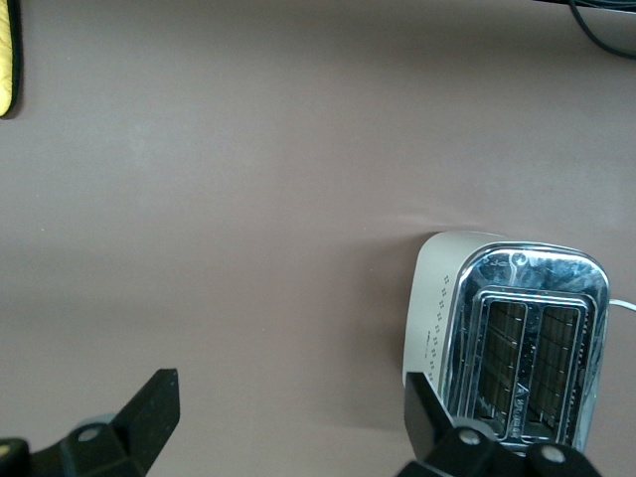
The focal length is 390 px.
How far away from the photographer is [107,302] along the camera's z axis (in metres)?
0.543

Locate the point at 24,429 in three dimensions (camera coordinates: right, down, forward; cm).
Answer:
(-43.5, 27.8, 56.0)

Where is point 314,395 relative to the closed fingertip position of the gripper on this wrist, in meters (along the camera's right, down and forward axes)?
(0.002, 0.166, 0.396)

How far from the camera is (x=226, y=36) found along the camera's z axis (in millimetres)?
511

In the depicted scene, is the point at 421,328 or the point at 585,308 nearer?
the point at 585,308

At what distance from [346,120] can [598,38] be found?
14.09 inches

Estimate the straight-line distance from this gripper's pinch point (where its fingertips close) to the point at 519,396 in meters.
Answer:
0.317

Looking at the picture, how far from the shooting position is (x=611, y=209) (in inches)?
21.17

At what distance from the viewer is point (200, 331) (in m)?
0.549

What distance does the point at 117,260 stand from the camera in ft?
1.765

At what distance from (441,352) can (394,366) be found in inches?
7.49

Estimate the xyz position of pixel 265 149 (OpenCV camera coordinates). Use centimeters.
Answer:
(-7.5, -12.4, 52.5)

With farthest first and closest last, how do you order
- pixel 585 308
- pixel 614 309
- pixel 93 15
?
pixel 614 309
pixel 93 15
pixel 585 308

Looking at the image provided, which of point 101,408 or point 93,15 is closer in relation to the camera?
point 93,15

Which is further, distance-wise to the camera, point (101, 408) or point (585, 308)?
point (101, 408)

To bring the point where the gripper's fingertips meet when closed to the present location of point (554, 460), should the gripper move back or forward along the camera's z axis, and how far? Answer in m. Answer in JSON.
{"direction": "back", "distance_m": 0.072}

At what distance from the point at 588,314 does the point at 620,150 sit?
0.993 feet

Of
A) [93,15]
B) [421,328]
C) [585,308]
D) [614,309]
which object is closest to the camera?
[585,308]

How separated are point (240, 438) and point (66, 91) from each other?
0.547 metres

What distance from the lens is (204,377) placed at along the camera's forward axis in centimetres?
55.6

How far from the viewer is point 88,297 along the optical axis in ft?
1.780

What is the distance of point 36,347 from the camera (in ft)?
1.800

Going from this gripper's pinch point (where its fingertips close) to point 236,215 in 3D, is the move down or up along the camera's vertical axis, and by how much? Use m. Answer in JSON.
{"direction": "up", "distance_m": 0.094}

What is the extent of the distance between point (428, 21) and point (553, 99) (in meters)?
0.202

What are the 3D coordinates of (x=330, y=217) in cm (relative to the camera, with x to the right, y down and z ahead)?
(1.4, -3.2, 53.5)

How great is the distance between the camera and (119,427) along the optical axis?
0.113 m

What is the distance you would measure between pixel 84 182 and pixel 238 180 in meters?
0.212
